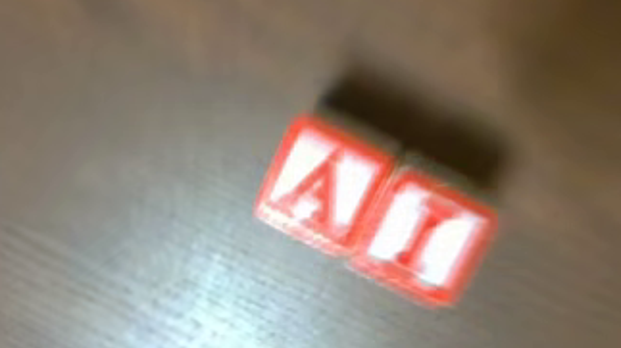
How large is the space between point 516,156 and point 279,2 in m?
0.084

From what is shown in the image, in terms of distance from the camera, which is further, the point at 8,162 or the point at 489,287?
the point at 8,162

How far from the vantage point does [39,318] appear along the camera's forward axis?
0.223 metres

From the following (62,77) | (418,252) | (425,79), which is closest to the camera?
(418,252)

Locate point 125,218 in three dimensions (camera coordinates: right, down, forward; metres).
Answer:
(-0.060, 0.015, 0.211)

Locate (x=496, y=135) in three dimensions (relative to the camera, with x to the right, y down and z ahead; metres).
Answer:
(0.056, -0.012, 0.184)

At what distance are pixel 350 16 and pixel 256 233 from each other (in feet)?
0.243

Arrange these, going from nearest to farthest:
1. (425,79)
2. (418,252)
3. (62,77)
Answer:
(418,252)
(425,79)
(62,77)

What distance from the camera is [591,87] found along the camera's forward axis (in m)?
0.176

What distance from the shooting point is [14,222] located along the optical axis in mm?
218

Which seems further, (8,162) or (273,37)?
(8,162)

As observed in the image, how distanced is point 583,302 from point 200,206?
125 mm

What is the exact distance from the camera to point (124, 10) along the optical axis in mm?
198

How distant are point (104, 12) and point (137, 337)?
0.352ft

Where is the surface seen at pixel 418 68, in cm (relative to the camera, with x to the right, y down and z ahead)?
(3.2, -3.1, 18.5)

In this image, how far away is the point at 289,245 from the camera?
202 millimetres

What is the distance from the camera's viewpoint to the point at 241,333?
0.211m

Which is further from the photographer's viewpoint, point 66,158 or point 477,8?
point 66,158

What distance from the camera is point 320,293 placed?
0.203 meters

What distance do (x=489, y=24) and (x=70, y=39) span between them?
0.422 ft

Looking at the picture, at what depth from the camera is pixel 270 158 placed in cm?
19.8

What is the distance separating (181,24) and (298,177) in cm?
6.6

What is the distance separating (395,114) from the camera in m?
0.188
